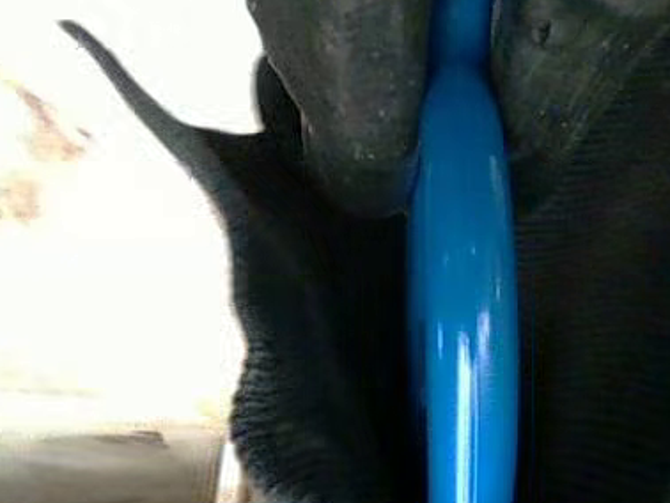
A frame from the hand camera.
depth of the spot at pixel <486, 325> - 67 mm.
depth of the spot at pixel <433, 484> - 73 mm.
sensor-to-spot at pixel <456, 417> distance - 70 mm.
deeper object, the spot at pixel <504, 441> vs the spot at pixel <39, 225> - The spot at pixel <39, 225>.
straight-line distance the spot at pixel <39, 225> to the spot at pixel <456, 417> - 1114 mm.
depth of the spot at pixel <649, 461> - 77 mm.
